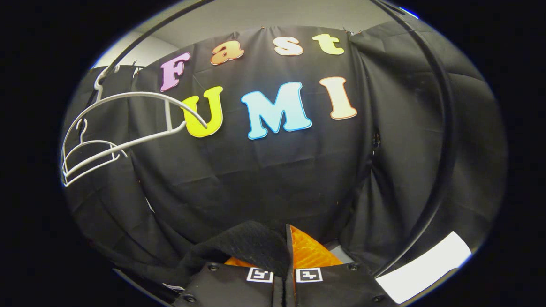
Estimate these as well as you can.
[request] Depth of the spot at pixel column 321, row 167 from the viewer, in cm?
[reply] 75.9
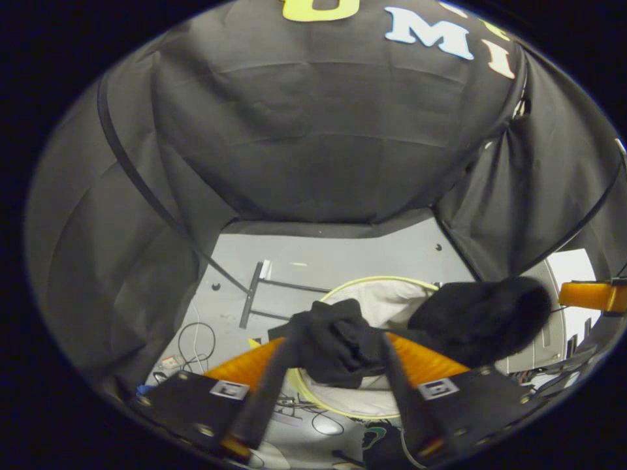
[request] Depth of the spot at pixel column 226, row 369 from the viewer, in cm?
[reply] 7.4
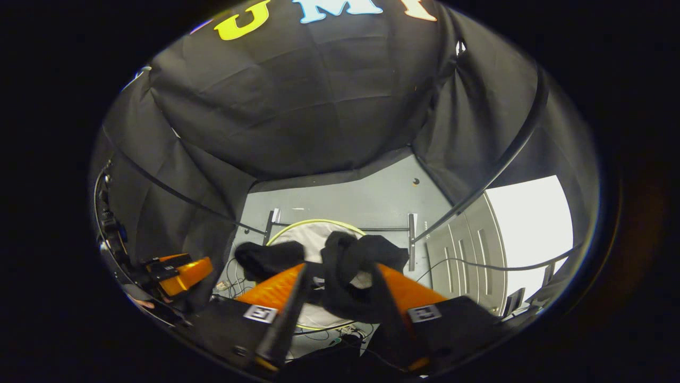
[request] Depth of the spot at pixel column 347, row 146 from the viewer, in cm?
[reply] 82.7
